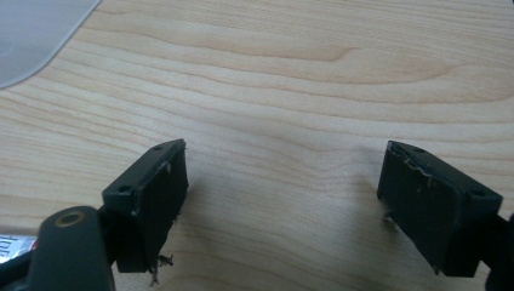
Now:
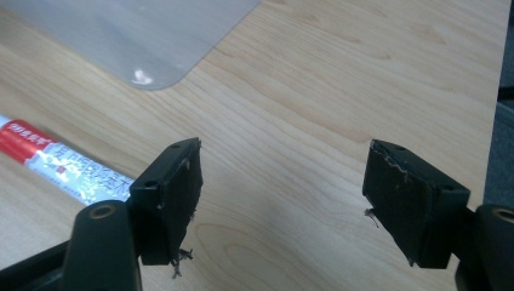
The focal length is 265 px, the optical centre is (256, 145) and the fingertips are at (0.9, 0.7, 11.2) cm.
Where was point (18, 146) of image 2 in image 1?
out of view
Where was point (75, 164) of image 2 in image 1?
out of view
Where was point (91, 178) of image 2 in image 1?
out of view
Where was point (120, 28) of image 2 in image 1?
out of view
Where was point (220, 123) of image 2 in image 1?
[118, 99]
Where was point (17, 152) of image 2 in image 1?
out of view
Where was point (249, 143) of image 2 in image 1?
[169, 113]
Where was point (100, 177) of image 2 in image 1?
out of view
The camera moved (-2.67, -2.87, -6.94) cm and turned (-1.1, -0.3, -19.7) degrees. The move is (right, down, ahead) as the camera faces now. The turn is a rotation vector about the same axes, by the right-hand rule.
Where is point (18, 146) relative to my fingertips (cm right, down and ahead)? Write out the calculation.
Same point in image 1: out of view, so can't triangulate
Depth by eye ≈ 14.7 cm
Right of the camera ≈ -13.4 cm
Down from the camera ≈ 0.1 cm
From the fingertips = (right, down, depth) − fingertips = (-13.4, 0.1, 14.7) − (0.9, 0.7, 11.2) = (-14.3, -0.6, 3.5) cm
Would the fingertips close on that exact spot? no
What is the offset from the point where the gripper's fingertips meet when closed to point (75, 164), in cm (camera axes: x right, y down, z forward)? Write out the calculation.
Same point in image 1: out of view, so can't triangulate
Depth by eye ≈ 14.8 cm
Right of the camera ≈ -10.3 cm
Down from the camera ≈ 1.1 cm
From the fingertips = (right, down, depth) − fingertips = (-10.3, 1.1, 14.8) − (0.9, 0.7, 11.2) = (-11.2, 0.4, 3.6) cm
Would the fingertips close on that exact spot? no
